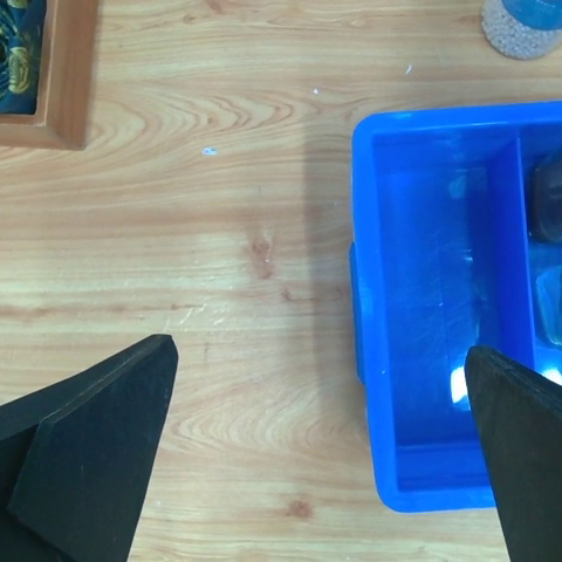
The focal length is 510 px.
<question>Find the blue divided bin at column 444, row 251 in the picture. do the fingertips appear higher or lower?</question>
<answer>The fingertips are lower in the picture.</answer>
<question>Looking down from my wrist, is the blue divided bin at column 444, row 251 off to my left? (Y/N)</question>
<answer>N.</answer>
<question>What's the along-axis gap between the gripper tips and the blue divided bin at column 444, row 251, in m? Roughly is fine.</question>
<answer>0.15 m more.</answer>
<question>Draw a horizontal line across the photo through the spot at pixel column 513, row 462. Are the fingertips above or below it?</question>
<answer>In the photo, the fingertips are above the spot at pixel column 513, row 462.</answer>
